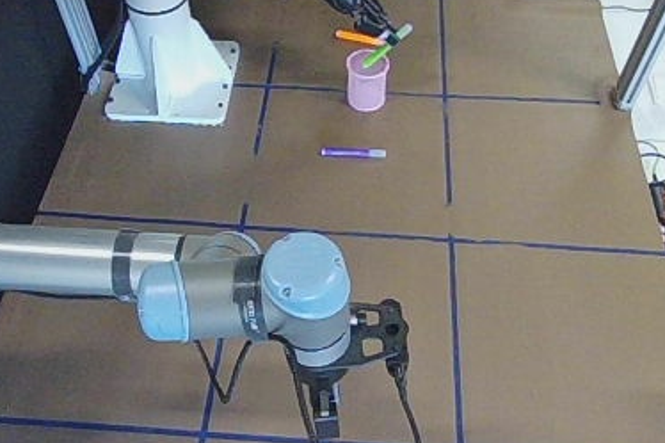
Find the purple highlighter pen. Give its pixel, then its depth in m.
(328, 152), 1.357 m
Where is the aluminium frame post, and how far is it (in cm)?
(664, 16), 124.4 cm
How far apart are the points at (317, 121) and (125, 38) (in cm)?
44.6
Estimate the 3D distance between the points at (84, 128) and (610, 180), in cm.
109.7
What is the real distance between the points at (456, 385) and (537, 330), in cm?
18.3
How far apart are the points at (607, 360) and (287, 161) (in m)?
0.709
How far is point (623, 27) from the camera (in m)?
1.770
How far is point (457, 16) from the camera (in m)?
1.629
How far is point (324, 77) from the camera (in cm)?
149.9
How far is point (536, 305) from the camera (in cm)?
115.6
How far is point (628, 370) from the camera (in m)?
1.085
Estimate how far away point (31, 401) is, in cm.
105.4
